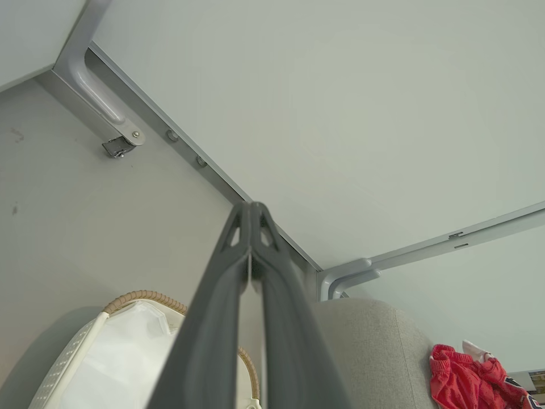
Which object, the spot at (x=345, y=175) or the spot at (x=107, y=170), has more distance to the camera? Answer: spot at (x=345, y=175)
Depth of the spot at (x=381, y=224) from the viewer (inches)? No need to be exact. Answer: 32
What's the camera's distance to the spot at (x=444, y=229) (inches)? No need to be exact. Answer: 32
